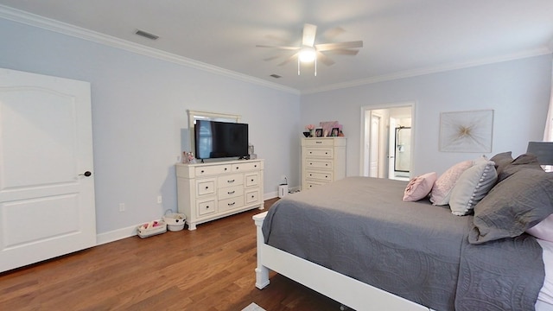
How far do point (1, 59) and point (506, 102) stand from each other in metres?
6.34

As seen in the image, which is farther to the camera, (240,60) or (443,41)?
(240,60)

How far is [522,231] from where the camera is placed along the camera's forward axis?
1.12 meters

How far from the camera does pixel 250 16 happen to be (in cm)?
243

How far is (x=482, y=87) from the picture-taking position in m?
3.76

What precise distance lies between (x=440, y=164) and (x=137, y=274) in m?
4.71

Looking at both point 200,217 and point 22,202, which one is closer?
point 22,202

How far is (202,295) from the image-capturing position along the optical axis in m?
2.00

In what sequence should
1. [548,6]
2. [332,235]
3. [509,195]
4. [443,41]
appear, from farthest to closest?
[443,41]
[548,6]
[332,235]
[509,195]

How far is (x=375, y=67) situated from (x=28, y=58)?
4.64 metres

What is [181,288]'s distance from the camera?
2.09m

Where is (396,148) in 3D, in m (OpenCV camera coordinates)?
(4.09, -0.25, 8.15)

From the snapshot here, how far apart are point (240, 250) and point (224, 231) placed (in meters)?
0.70

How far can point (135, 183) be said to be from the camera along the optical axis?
3.30 meters

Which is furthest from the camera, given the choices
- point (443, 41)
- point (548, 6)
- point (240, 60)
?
point (240, 60)

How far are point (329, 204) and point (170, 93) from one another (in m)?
2.96

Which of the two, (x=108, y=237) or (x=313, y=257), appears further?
(x=108, y=237)

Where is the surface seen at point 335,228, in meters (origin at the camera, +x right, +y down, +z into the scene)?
(0.41, 0.51, 1.67)

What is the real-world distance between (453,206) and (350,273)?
0.84 meters

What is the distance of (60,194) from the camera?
2625 mm

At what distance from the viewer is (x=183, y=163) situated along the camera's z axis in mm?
3670

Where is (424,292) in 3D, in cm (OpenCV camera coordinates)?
(80, 74, 129)

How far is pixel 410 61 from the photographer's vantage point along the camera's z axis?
12.6 ft
